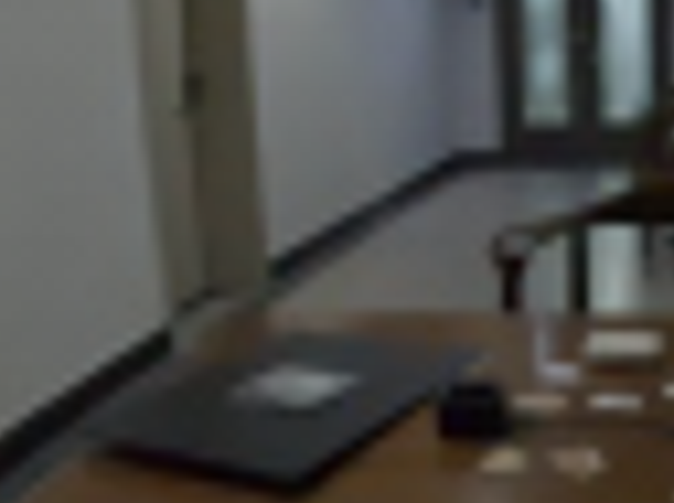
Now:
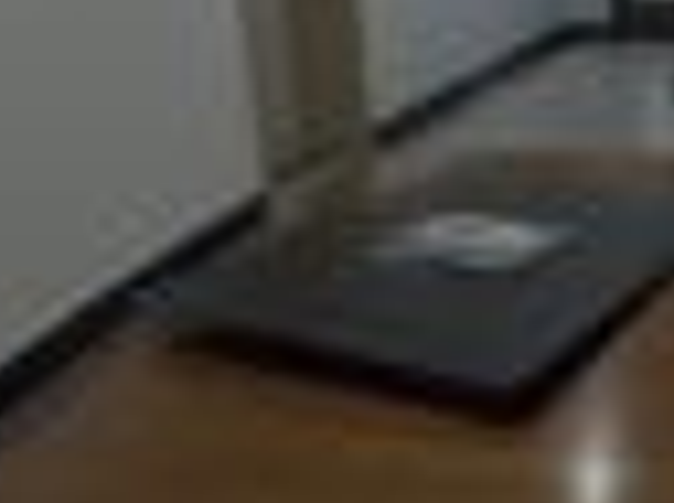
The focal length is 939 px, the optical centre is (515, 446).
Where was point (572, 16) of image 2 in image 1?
[464, 144]
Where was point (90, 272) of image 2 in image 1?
[15, 397]
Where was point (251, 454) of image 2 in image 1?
out of view
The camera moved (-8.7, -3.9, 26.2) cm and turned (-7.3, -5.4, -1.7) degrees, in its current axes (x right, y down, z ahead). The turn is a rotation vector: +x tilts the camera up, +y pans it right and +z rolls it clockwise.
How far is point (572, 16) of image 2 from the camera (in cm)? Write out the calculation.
Match in image 1: (464, 144)
Lens distortion: too large to triangulate
Depth by eye ~ 671.0 cm
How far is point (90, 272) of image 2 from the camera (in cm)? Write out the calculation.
Match in image 1: (15, 397)
Lens distortion: too large to triangulate
Depth by eye ~ 226.4 cm
